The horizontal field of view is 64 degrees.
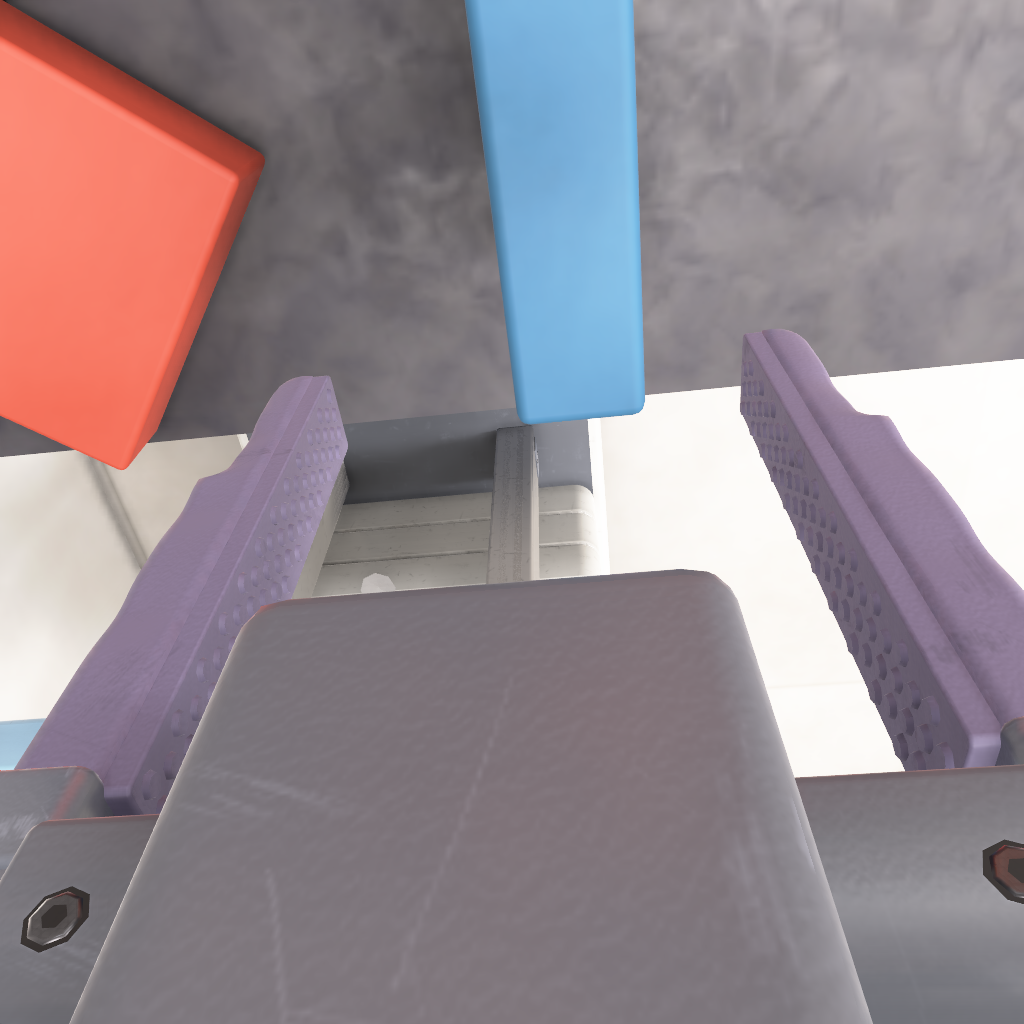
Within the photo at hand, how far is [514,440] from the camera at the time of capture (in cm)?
120.8

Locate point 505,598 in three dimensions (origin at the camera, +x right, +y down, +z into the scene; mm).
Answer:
(0, 5, 50)

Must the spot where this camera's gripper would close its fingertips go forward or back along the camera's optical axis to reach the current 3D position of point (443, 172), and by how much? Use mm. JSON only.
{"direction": "forward", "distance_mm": 329}

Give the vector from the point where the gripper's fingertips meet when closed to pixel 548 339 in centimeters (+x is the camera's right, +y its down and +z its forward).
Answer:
(0.8, -3.9, 13.4)

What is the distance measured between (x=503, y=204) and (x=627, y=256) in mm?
46

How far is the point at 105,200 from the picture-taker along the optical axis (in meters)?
0.451

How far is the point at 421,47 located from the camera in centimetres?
46.0

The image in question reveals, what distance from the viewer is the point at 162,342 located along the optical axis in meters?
0.497

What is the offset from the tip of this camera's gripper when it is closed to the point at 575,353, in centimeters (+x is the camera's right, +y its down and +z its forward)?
(1.8, -3.4, 13.7)

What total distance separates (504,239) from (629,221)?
4.3 cm

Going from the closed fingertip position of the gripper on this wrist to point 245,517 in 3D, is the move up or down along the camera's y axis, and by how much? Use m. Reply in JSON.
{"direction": "down", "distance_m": 0.025}

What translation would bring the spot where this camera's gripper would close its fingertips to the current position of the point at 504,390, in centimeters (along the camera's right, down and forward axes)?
(-1.0, -6.1, 40.9)

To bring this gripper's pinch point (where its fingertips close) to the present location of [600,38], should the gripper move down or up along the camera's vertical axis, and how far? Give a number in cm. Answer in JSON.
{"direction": "up", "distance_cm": 11.8}

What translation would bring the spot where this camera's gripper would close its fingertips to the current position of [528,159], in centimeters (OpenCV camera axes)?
(0.0, -9.0, 10.0)

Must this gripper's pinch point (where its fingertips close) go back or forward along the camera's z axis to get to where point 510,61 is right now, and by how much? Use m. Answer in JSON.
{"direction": "forward", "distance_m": 0.084}

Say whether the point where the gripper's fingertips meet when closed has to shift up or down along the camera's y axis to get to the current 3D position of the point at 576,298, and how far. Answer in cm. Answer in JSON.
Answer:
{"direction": "up", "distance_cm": 5.1}

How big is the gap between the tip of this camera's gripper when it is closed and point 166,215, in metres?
0.375

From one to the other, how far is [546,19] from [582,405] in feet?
0.420

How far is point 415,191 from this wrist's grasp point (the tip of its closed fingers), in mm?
382

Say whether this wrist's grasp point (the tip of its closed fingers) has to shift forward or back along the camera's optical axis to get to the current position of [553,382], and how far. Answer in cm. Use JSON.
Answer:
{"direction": "forward", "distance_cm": 14.3}
